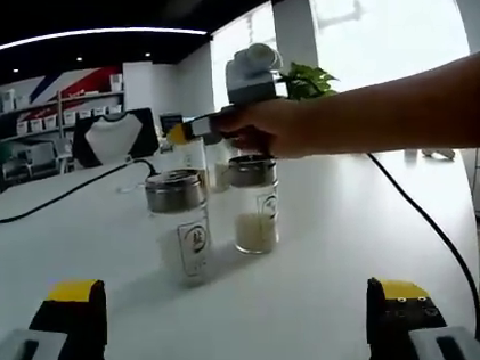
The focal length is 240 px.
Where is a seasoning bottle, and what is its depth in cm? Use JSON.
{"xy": [176, 195], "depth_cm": 15.9}
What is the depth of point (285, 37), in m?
2.65
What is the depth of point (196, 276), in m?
0.17
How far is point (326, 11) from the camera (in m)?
2.14
